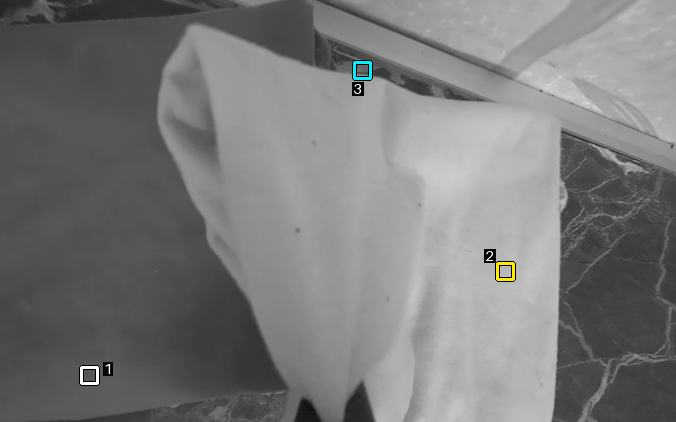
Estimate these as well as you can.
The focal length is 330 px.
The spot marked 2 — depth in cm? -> roughly 16.4 cm
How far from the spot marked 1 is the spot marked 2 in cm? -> roughly 19.8 cm
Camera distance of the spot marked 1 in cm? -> roughly 14.8 cm
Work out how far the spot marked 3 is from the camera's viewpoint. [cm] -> roughly 21.4 cm
